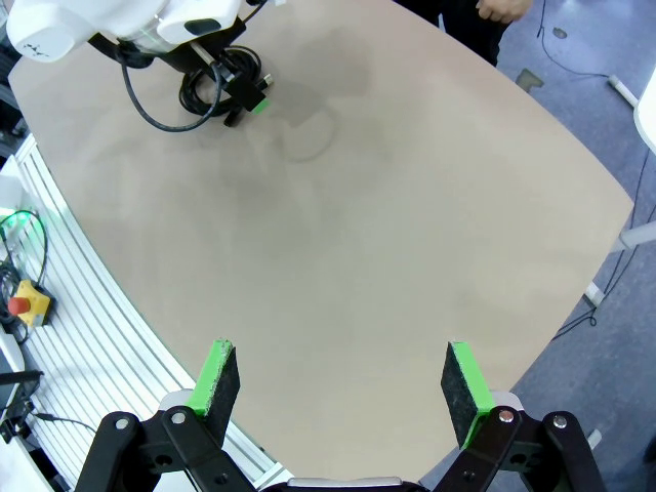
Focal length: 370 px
Operator: For this image, determine the depth of the point at (189, 216). A rough figure will do. Tell me briefly.
Robot: The point at (189, 216) appears at a camera distance of 48 cm.
Operator: For this image, determine the depth of the point at (238, 106). A rough figure will do. Tell me briefly.
Robot: The point at (238, 106) appears at a camera distance of 48 cm.
Operator: For this image, determine the depth of the point at (145, 141). A rough figure will do. Tell me briefly.
Robot: The point at (145, 141) appears at a camera distance of 50 cm.
Operator: For this image, determine the depth of the point at (627, 293). A rough figure will do. Tell me briefly.
Robot: The point at (627, 293) appears at a camera distance of 119 cm.
